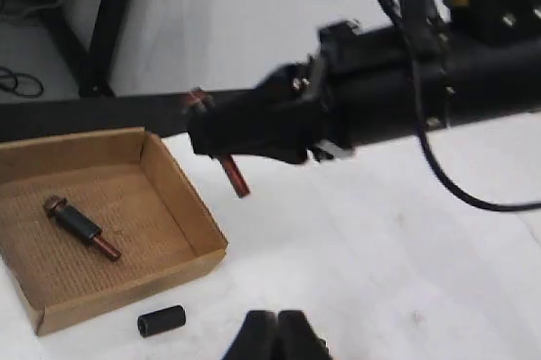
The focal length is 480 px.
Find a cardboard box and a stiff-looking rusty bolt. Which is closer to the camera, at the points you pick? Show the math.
Cardboard box: pixel (120, 175), depth ≈ 46.5 cm
Stiff-looking rusty bolt: pixel (66, 214), depth ≈ 39.5 cm
Compare the depths: 39.5 < 46.5
Closer: stiff-looking rusty bolt
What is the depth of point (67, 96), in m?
1.44
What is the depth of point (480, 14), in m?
0.23
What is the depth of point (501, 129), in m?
0.72
